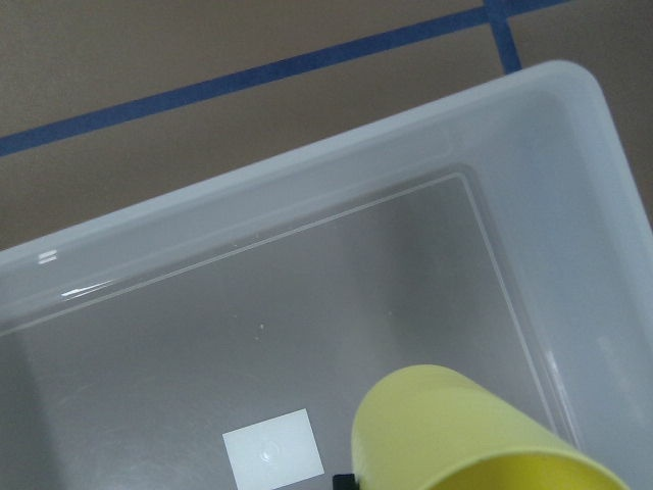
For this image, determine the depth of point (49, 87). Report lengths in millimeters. 251
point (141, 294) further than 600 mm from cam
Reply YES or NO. NO
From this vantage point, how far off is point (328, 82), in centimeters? 25.4
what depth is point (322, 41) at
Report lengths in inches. 10.0
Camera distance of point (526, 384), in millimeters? 250
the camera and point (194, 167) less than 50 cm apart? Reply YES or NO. YES
